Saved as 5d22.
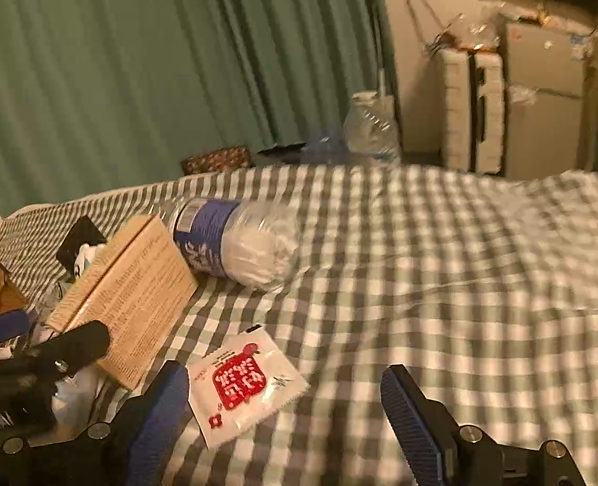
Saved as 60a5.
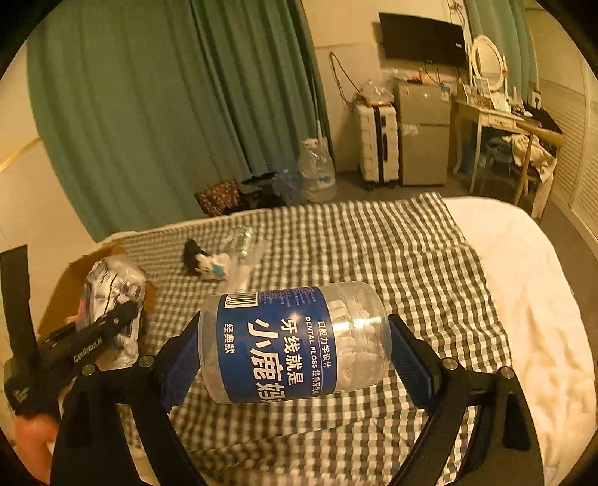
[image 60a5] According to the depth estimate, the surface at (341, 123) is 167 centimetres from the camera.
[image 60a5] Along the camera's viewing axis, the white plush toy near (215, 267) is 40 centimetres out.
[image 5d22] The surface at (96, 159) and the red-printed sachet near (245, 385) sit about 113 centimetres from each other.
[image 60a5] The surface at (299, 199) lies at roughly 165 centimetres from the camera.
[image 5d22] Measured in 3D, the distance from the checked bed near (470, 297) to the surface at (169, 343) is 19 centimetres.
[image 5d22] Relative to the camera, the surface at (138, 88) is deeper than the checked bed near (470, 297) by 96 centimetres.
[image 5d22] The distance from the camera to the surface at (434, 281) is 19 centimetres.
